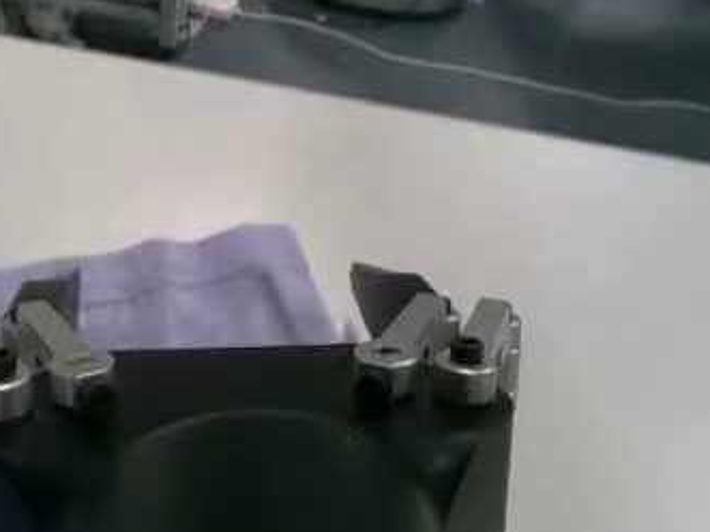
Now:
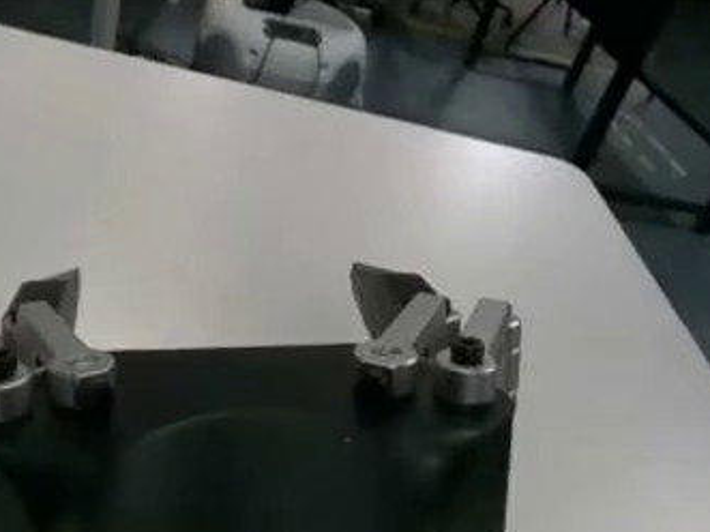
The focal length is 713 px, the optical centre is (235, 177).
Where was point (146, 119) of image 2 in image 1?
[280, 243]
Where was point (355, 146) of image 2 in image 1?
[681, 259]
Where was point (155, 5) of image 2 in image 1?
out of view
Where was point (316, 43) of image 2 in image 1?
out of view
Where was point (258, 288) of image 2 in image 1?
out of view
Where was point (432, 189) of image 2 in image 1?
out of view
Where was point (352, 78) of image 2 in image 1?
out of view
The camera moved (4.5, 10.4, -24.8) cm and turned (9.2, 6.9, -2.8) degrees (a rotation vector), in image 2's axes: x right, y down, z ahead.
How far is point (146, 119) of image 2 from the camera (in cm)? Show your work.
In image 1: (280, 243)
Lens distortion: small
Without the rotation = (280, 243) rotated by (-9.2, -6.9, 2.8) degrees = (188, 361)
Shift in y = 361 - 119 = 242 px
Pixels from centre = 361 - 177 = 184 px
Depth = (focal length · move down - pixels from centre · move ahead) / shift = (713 · 10.4 - 184 · (-24.8)) / 242 = (7415.2 - (-4563.2)) / 242 = 11978.4 / 242 = 49.5 cm
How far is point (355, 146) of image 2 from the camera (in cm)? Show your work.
In image 1: (681, 259)
Lens distortion: small
Without the rotation = (681, 259) rotated by (-9.2, -6.9, 2.8) degrees = (575, 388)
Shift in y = 388 - 146 = 242 px
Pixels from centre = 388 - 177 = 211 px
Depth = (focal length · move down - pixels from centre · move ahead) / shift = (713 · 10.4 - 211 · (-24.8)) / 242 = (7415.2 - (-5232.8)) / 242 = 12648 / 242 = 52.3 cm
